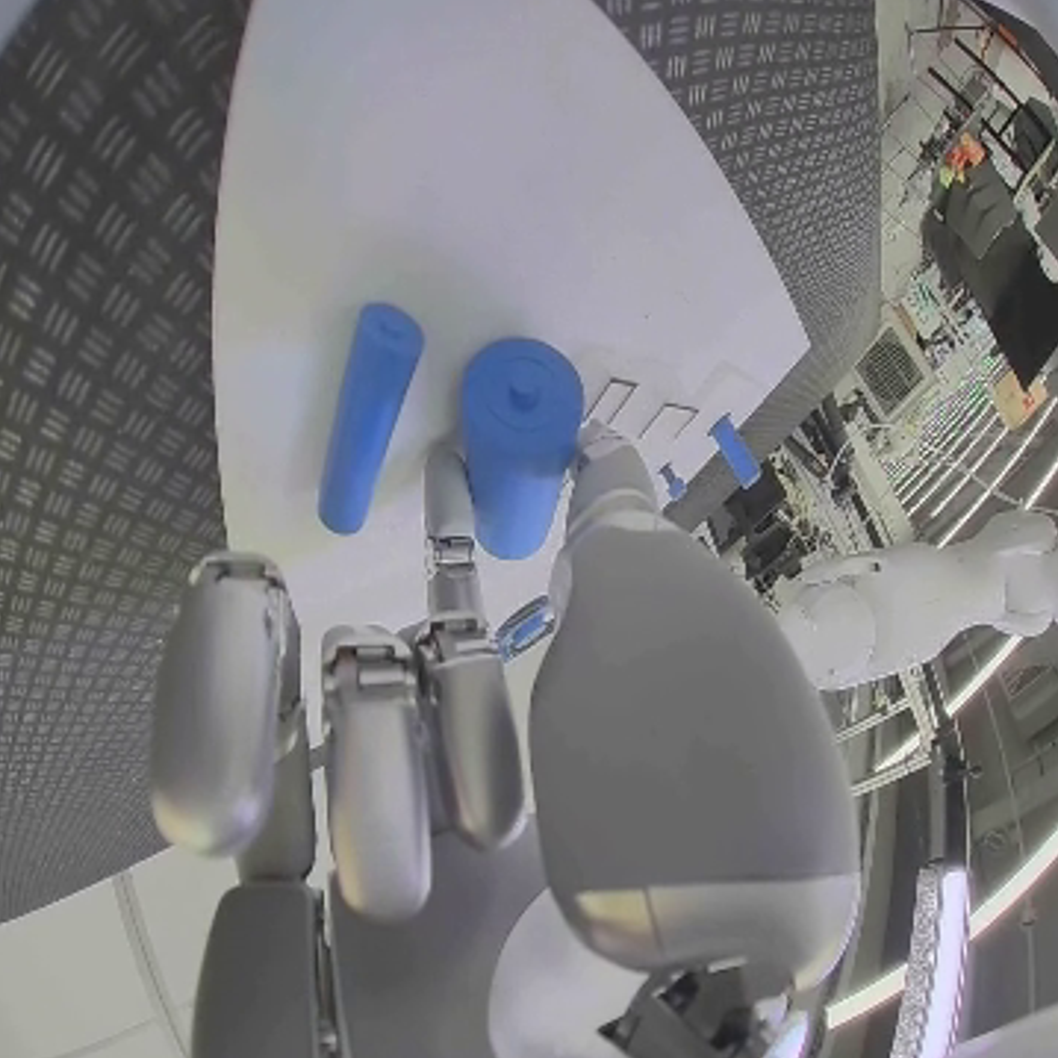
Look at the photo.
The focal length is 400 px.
1. depth of the thinner blue rod
Answer in centimeters. No need to be exact.
8 centimetres.
2. how long the thinner blue rod in real life
Answer in centimeters. No need to be exact.
5 centimetres.
